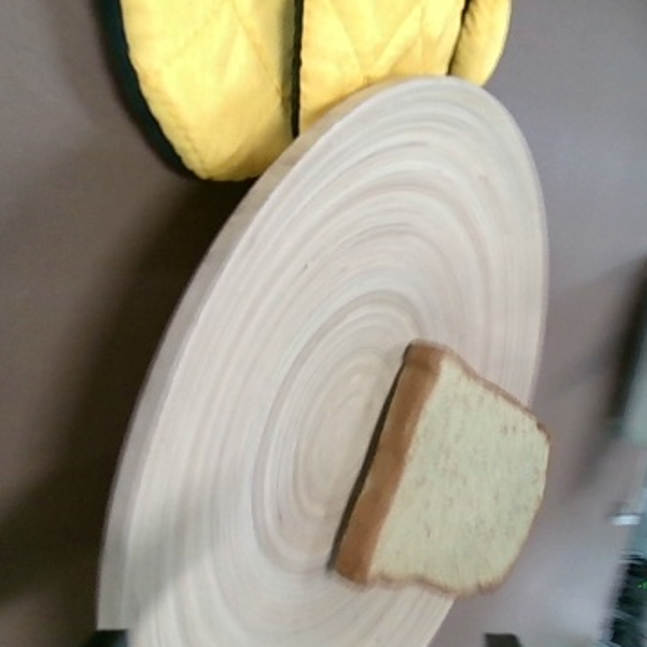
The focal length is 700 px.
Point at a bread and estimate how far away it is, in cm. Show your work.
Pixel: (449, 490)
Opposite edges: (415, 583), (489, 383)
Size in the image = √((489 - 415)² + (583 - 383)²) = 213 px
Physical size ≈ 10.7 cm
Depth = focal length × physical size / size in the image = 700 × 10.7 / 213 = 35.2 cm
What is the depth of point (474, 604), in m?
0.600
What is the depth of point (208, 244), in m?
0.221
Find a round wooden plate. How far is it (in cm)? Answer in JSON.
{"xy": [393, 230], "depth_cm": 26.9}
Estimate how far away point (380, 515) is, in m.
0.303
